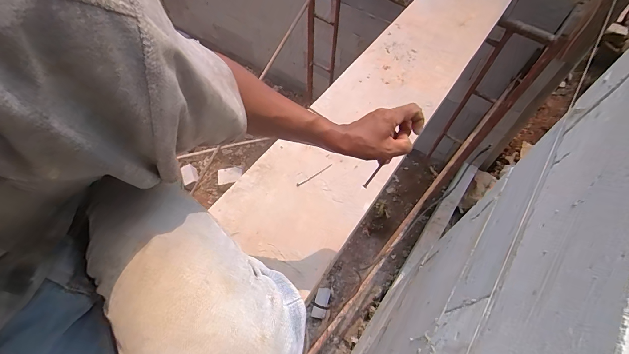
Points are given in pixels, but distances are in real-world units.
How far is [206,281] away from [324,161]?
58.7cm

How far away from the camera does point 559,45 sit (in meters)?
1.202

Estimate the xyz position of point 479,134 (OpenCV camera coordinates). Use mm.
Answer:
(841, -216, 1567)

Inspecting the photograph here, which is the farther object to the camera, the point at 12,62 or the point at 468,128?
the point at 468,128

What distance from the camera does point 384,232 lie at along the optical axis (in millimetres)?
2411

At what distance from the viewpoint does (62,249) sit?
320 mm

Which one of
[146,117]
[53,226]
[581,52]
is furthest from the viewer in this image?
[581,52]

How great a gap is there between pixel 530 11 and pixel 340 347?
84.26 inches

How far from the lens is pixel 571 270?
0.272 metres

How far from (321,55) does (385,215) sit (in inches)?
50.80

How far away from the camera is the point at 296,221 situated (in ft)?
2.288

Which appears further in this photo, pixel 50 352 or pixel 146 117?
pixel 50 352

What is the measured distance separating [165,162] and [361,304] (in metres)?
2.080

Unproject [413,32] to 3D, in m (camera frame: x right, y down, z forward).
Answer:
(0.345, -0.503, 1.068)

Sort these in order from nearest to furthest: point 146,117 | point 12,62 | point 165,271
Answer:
point 12,62
point 146,117
point 165,271

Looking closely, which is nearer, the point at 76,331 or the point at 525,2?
the point at 76,331

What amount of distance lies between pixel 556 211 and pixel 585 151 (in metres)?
0.101

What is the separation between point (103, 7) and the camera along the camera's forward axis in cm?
15.5

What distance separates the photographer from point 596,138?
0.386m

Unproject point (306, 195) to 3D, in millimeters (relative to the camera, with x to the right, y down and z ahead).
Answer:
(-20, 43, 736)

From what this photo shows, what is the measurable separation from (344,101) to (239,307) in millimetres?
809

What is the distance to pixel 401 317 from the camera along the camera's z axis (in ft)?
3.564

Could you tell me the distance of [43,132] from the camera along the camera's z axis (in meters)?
0.153
